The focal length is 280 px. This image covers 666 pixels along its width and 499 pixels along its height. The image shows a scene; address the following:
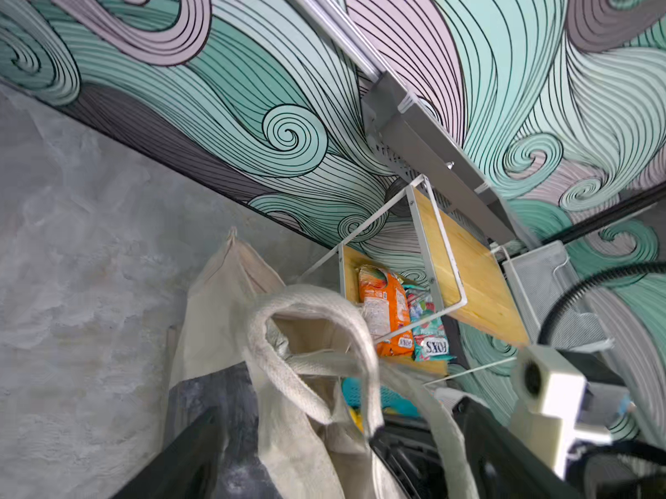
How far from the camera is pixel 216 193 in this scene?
2.015ft

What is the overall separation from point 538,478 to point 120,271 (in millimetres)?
521

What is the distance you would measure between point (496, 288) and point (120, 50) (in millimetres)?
718

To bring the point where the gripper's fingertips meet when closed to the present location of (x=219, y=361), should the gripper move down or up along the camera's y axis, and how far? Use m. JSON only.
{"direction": "down", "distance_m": 0.050}

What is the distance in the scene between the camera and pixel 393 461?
0.176 metres

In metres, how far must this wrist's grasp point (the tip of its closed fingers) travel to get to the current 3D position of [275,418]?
0.153

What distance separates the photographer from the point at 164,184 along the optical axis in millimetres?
548

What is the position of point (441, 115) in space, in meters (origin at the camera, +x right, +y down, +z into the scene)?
(0.209, -0.240, 0.537)

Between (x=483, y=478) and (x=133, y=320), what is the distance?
1.550 ft

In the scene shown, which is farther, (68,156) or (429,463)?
(68,156)

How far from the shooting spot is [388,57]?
46.1 centimetres

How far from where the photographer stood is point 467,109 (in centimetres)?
52.7

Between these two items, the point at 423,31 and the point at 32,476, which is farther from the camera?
the point at 423,31

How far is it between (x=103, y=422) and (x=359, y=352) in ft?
1.209

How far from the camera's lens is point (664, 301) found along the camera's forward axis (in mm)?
609

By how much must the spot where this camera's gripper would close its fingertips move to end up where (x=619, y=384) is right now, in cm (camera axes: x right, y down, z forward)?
(15.7, 1.7, 5.4)

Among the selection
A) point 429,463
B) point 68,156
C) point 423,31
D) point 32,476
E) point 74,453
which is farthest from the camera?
point 68,156

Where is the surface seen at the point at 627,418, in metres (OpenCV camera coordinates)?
(0.659, 0.351, 0.586)

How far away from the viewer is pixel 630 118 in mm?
541

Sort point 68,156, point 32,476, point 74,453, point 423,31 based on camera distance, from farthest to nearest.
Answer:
point 68,156
point 423,31
point 74,453
point 32,476

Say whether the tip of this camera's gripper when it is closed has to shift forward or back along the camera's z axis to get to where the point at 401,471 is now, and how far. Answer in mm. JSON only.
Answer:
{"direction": "forward", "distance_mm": 83}

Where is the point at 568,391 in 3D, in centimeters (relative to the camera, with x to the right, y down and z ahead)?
(13.1, 7.4, 14.7)

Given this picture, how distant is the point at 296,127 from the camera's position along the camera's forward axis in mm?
556

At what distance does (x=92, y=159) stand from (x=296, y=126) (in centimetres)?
34.5

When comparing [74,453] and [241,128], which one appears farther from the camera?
[241,128]

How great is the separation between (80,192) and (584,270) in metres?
1.133

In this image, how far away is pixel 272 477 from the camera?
0.226 m
